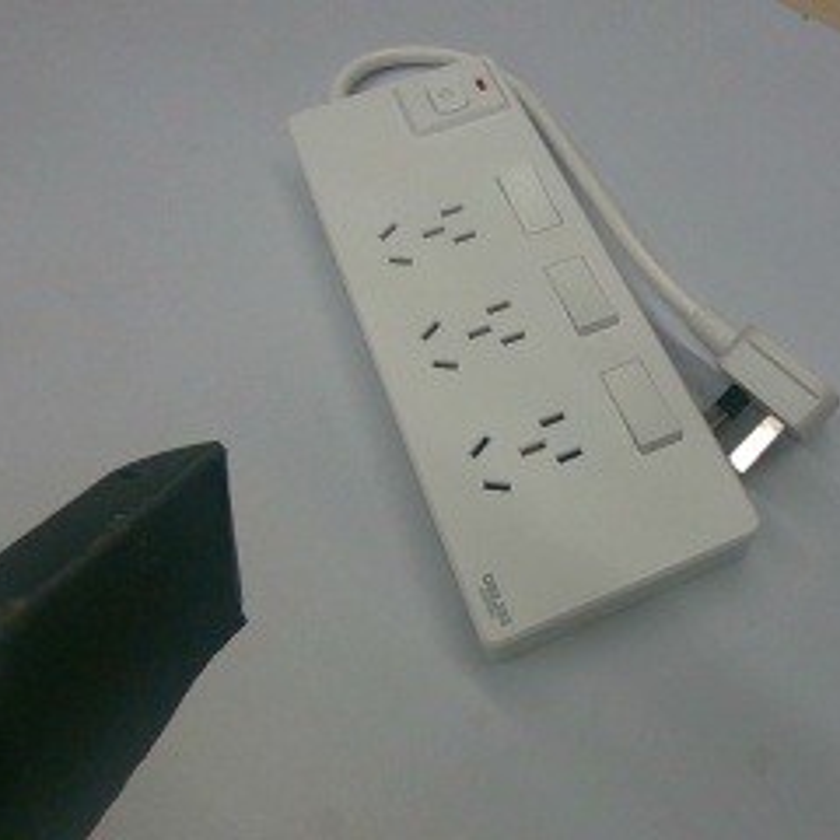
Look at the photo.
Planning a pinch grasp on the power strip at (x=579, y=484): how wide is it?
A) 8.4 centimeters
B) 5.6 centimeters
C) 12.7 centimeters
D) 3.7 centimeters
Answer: A
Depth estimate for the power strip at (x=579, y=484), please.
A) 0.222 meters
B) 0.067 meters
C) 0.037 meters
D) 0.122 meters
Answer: A
